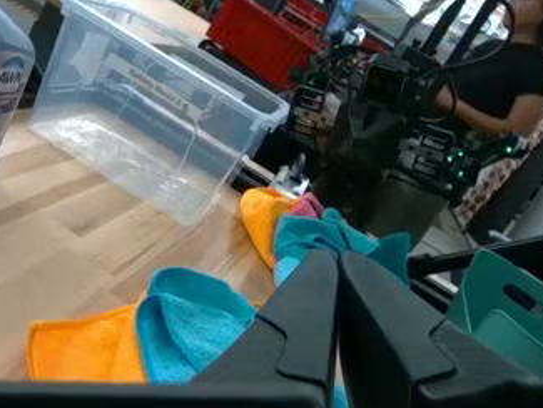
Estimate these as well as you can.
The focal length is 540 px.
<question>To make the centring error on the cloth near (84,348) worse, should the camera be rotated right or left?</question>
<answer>right</answer>
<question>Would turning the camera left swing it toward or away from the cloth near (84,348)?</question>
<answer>toward</answer>
